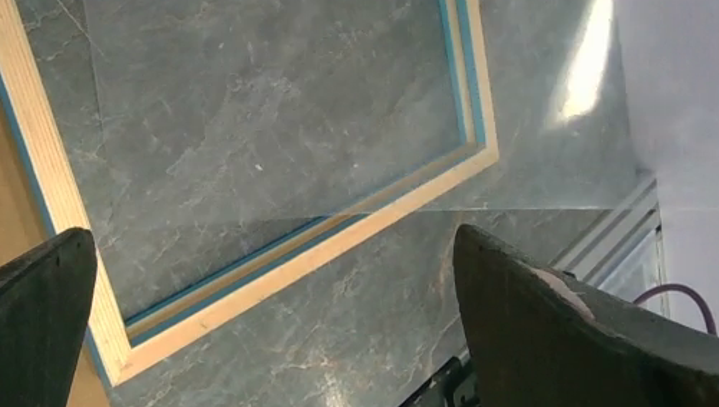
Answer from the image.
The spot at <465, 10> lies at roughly 48 cm from the camera.
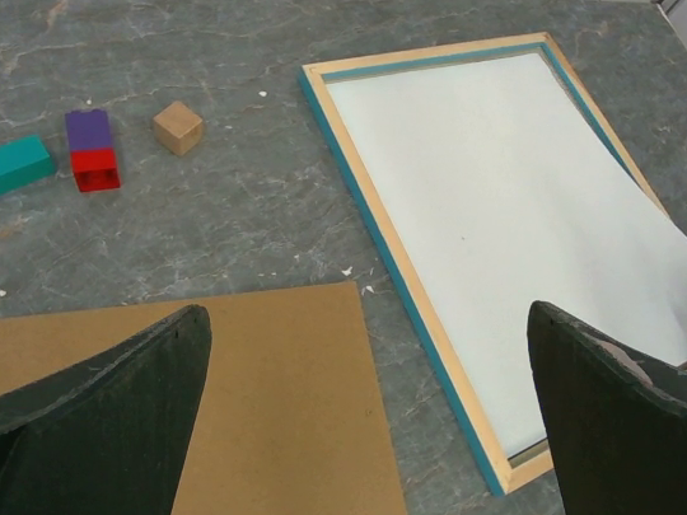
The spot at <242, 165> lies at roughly 51 cm from the camera.
